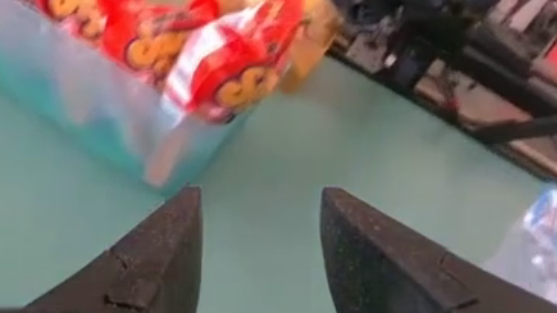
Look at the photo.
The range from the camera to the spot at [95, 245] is 270 mm.
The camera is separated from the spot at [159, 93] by 290 mm.
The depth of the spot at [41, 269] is 241 mm.
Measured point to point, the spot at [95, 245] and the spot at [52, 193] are 44 mm apart.
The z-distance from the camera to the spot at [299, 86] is 599 mm.
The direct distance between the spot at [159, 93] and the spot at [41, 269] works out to 117 mm.
